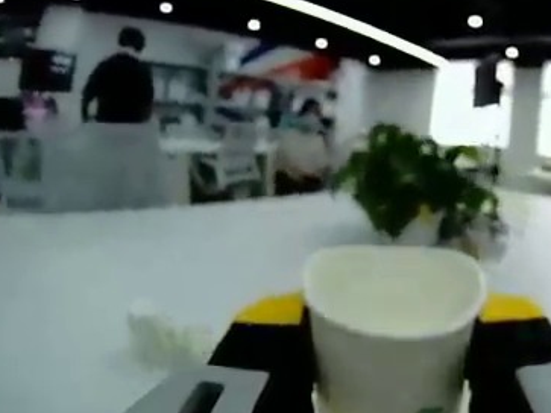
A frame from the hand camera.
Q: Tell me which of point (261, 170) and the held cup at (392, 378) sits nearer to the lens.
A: The held cup at (392, 378) is nearer.
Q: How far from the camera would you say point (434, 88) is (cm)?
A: It's about 534.4 cm away.
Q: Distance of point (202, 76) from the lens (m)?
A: That's 4.940 m.
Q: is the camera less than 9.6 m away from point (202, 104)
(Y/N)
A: Y
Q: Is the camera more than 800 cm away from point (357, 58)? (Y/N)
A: N
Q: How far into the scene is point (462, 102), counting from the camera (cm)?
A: About 496.5 cm.
